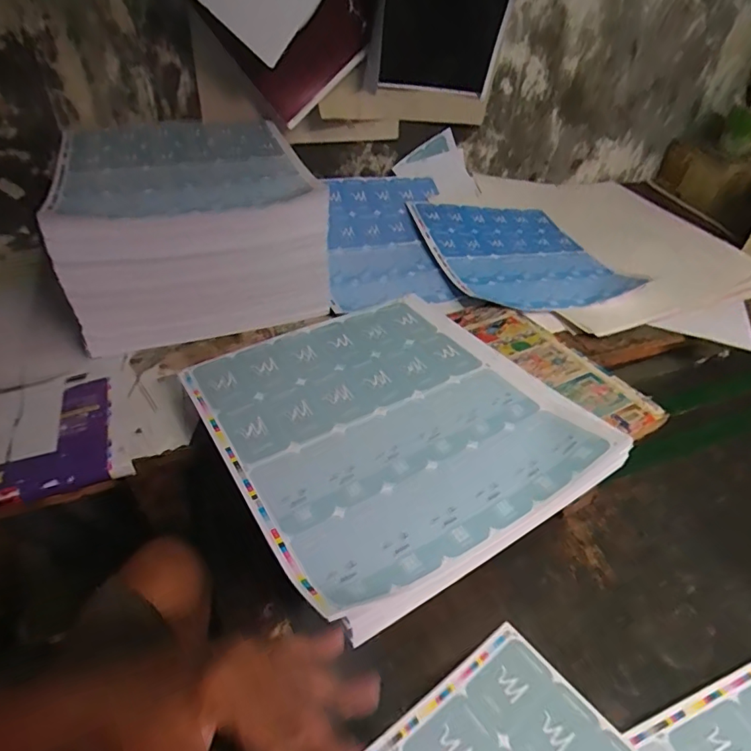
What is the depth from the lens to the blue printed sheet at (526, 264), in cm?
98.4
